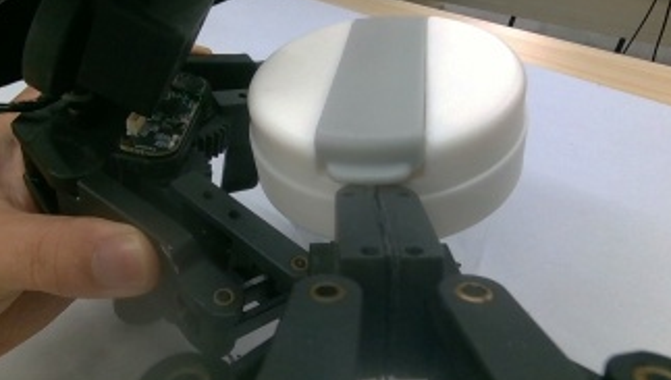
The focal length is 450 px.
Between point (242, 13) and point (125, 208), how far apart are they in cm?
41.9

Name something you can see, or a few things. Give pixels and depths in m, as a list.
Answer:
- grey strap [374, 88]: 0.105 m

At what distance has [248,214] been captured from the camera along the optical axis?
4.97 inches

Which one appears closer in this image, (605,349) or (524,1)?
(605,349)

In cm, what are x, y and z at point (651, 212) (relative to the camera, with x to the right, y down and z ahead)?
(16.1, 1.2, 23.0)

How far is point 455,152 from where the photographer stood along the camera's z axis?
9.3 centimetres

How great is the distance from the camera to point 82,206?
118 mm

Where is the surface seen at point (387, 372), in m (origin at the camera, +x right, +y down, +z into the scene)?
(0.010, 0.034, 0.084)

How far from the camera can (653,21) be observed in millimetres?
1183

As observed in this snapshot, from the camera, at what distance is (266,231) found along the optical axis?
4.88 inches

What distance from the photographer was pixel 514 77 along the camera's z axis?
10.4 centimetres

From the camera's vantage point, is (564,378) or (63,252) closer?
(564,378)

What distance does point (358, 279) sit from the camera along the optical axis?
78 millimetres

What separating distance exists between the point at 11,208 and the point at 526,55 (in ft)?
1.343

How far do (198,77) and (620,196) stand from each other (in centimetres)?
22.0

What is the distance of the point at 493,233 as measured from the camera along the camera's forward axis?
0.751 feet

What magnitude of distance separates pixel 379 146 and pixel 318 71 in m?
0.040

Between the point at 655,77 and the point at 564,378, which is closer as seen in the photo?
the point at 564,378
